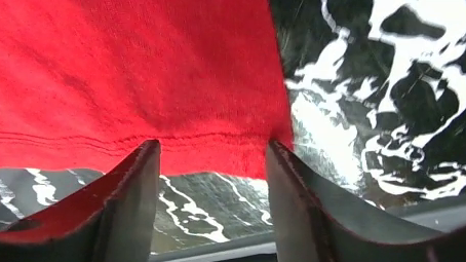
Is the gap between the fingertips and the red cloth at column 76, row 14 smaller than 30 mm?
no
